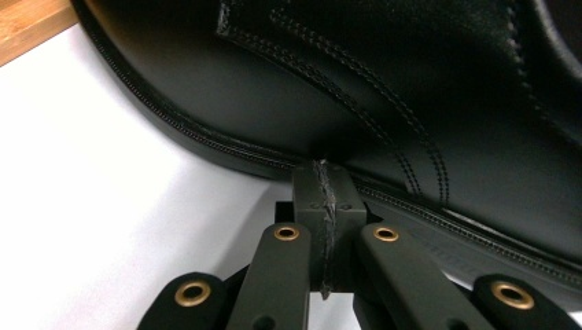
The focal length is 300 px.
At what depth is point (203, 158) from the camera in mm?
137

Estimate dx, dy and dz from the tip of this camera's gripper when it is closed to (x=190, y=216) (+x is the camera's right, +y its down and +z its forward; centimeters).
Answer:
(-5.2, 1.4, 1.2)

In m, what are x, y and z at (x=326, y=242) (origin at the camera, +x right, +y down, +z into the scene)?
(0.009, 0.021, 0.080)

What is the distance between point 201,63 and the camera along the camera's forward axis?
0.111 meters

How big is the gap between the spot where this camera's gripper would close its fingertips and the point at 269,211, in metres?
0.027

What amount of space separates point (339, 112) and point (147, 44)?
0.270 ft

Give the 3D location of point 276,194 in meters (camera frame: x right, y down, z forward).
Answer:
(-0.006, 0.012, 0.124)

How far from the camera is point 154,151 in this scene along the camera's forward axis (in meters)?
0.137

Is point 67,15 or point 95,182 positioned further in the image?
point 67,15

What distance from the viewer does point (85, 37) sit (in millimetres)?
160

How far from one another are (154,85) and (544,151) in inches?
5.06

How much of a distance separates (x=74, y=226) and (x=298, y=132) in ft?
0.326

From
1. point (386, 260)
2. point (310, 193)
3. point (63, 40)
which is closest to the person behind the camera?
point (386, 260)

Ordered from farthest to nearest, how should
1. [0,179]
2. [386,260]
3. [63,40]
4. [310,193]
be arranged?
[63,40], [0,179], [310,193], [386,260]

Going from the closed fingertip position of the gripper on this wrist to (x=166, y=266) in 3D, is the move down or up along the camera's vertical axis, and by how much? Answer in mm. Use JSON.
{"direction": "down", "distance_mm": 32}

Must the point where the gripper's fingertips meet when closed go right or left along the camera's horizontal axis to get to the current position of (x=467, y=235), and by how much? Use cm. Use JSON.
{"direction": "right", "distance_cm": 4.4}

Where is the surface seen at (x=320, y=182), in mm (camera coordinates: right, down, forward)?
(9, 5, 90)

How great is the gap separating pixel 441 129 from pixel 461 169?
0.045 ft

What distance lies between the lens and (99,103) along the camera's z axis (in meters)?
0.144

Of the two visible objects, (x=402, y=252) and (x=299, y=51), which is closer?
(x=402, y=252)

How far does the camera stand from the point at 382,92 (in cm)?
7.5

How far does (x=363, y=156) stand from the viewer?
91 millimetres

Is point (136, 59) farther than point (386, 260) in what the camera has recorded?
Yes

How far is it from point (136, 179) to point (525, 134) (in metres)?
0.143

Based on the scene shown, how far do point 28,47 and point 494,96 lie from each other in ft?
0.680

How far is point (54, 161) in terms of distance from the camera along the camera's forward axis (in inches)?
5.08

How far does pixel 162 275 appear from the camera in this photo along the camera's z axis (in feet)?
0.376
